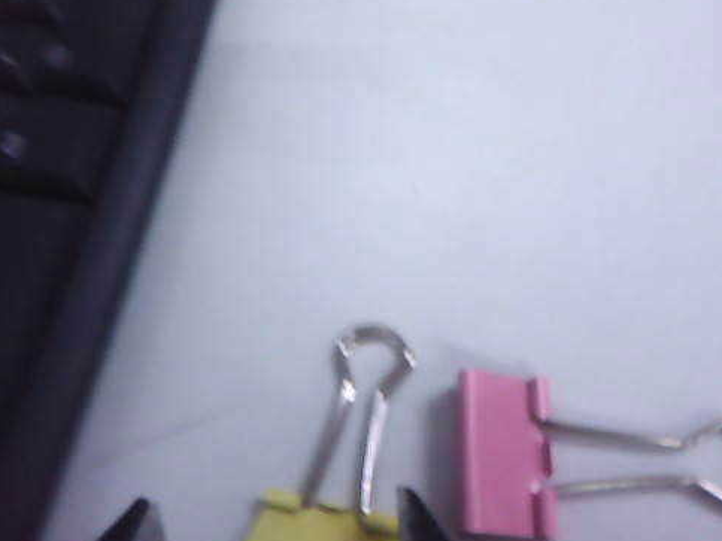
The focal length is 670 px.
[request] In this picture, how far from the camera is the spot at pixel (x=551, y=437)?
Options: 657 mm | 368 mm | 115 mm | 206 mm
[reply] 115 mm
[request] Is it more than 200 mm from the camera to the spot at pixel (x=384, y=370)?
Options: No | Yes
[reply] No
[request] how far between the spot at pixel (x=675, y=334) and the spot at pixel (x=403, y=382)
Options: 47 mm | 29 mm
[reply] 47 mm
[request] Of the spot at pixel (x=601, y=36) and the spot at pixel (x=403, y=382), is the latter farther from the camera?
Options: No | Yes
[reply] No
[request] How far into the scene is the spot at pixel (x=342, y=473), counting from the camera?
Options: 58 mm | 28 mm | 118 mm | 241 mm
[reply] 118 mm
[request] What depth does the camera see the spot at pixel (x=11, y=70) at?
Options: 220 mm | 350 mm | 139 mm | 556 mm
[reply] 139 mm
